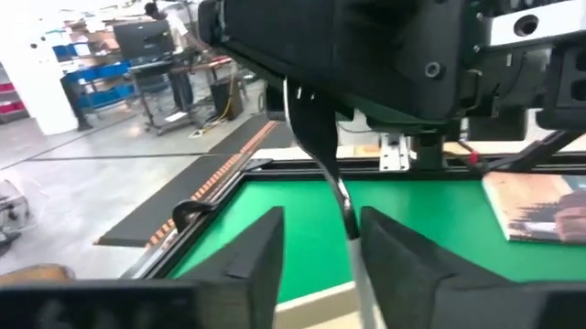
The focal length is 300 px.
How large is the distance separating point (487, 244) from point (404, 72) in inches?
13.94

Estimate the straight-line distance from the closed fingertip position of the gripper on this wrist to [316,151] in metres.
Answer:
0.025

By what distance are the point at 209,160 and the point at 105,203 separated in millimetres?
987

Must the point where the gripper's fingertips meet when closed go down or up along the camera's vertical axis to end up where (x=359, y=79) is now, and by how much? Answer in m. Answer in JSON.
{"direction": "up", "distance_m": 0.050}

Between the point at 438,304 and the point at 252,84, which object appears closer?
the point at 438,304

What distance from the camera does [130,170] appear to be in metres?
3.162

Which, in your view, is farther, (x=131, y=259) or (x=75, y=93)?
(x=75, y=93)

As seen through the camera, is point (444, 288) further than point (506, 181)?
No

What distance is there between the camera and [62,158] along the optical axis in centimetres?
384.1

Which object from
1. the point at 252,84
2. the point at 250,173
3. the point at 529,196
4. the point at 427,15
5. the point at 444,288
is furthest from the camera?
the point at 252,84

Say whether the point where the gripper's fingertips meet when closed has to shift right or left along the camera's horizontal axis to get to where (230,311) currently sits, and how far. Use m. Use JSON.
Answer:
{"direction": "left", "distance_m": 0.020}

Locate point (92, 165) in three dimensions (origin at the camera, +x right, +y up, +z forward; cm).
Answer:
(-238.1, 1.7, 345.2)

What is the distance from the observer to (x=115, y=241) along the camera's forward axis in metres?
1.998

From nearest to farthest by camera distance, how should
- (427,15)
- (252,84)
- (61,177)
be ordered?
(427,15), (61,177), (252,84)

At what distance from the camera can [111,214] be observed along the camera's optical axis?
2.361 metres

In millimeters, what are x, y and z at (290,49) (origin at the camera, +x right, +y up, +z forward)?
(-2, 37, 92)

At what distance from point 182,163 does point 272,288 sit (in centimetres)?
323.0

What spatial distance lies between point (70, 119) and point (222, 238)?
5518 millimetres

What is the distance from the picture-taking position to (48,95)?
4411mm

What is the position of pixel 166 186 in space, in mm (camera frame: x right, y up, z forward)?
(-1158, -176, 2646)

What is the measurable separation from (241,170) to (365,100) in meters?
0.568

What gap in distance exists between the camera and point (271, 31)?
0.090 m

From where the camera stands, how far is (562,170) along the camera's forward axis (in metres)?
0.463

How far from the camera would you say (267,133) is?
352.6 centimetres

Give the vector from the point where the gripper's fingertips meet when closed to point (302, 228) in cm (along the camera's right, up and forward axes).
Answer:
(0.1, -7.5, 35.0)

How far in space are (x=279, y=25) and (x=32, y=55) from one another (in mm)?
5778

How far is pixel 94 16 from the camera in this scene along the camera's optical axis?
14.732 feet
